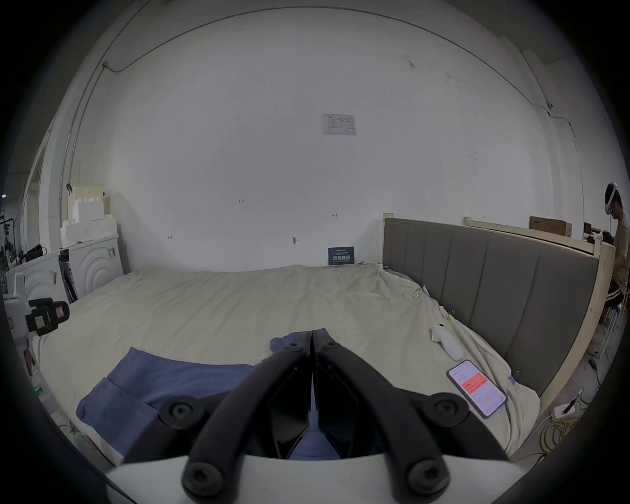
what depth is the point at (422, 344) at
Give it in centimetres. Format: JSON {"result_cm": 41.0}
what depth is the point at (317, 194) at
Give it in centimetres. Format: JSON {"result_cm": 115.8}
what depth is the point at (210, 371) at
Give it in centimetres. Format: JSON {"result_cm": 34.9}
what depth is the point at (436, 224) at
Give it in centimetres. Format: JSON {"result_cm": 59.8}
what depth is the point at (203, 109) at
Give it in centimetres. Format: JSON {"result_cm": 95.5}
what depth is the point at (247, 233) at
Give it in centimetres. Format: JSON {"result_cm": 118.1}
